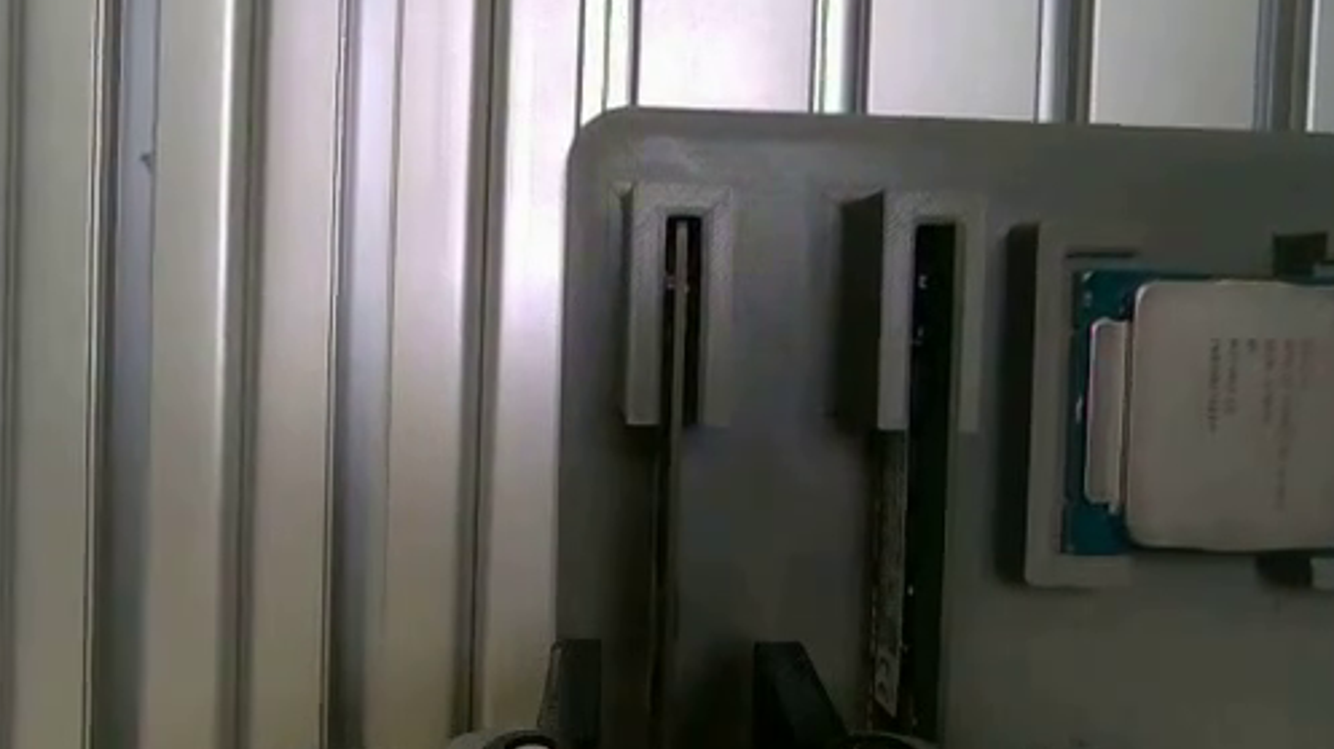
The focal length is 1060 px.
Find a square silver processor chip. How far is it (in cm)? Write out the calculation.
Pixel: (1241, 404)
Edges: (1238, 548), (1250, 282)
Span in the image = sqrt((1250 - 1238)**2 + (548 - 282)**2) = 266 px
Physical span ~ 4.2 cm
Distance = focal length * physical span / span in the image = 1060 * 4.2 / 266 = 16.7 cm
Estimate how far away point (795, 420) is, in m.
0.175
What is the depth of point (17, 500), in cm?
17.7
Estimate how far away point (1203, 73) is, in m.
0.184
